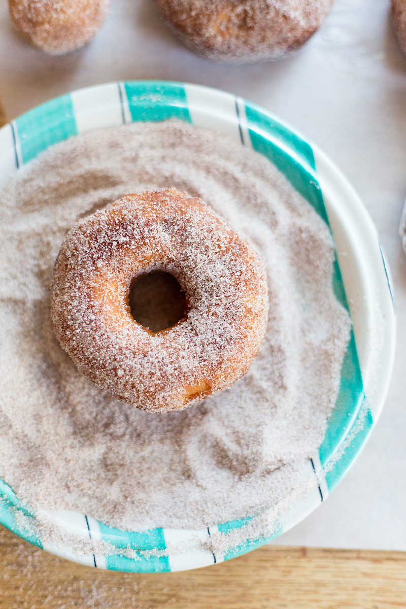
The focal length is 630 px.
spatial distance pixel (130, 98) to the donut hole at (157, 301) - 83 millimetres.
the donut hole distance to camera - 265 millimetres.
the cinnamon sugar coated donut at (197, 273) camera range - 238 millimetres.
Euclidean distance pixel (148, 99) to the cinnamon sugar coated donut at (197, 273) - 75 millimetres.
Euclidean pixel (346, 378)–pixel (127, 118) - 137 millimetres.
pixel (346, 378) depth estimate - 255 millimetres.
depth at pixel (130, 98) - 255 millimetres.
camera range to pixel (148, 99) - 255 millimetres.
